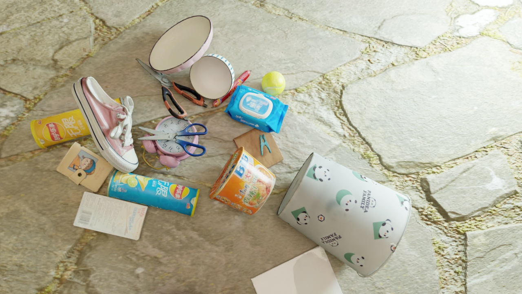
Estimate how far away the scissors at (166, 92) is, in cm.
96.8
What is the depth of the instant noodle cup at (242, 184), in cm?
92.7
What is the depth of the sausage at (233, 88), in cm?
102.3
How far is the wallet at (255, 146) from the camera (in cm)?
100.9
